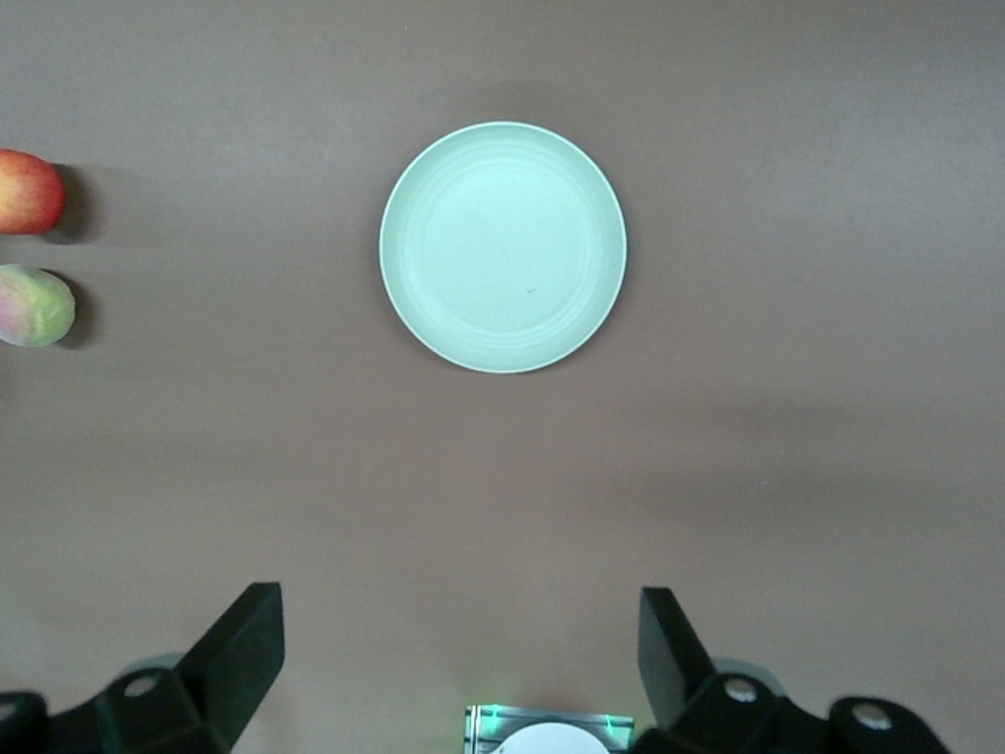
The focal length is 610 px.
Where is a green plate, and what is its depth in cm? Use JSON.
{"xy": [503, 248], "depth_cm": 56.9}
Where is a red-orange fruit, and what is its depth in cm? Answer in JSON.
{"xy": [22, 189], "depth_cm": 52.1}
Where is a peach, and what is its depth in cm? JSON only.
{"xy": [32, 303], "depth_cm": 55.0}
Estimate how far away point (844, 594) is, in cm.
63.7
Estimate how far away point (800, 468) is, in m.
0.610
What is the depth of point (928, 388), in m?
0.587
